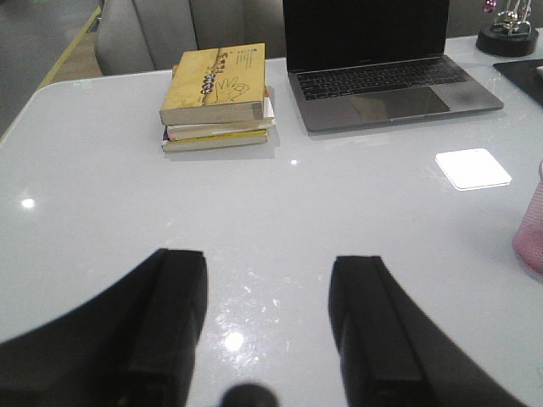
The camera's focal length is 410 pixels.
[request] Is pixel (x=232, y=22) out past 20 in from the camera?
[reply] yes
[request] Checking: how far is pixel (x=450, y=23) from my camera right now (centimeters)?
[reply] About 104.6 cm.
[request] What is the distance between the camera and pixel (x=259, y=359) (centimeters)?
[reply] Roughly 35.6 cm.
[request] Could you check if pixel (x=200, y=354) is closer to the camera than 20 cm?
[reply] no
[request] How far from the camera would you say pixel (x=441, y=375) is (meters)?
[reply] 0.070 m, roughly.
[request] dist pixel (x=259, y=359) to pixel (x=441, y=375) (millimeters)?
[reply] About 312 mm.
